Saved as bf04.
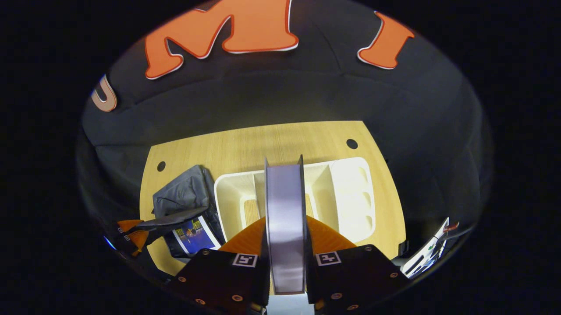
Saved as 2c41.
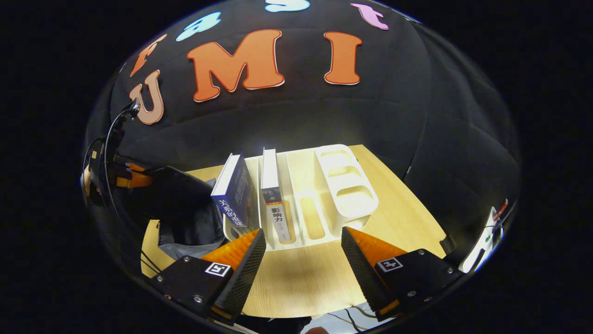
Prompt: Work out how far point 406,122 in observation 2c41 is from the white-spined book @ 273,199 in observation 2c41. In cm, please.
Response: 87.2

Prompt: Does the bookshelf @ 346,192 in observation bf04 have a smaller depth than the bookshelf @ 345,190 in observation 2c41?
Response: Yep

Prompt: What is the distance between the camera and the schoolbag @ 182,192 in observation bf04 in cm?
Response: 37.6

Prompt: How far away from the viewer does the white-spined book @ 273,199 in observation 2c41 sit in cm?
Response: 24.9

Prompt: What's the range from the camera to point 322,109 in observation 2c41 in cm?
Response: 59.8

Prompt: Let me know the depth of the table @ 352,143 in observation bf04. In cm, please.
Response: 53.4

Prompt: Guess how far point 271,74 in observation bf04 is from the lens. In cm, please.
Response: 31.2

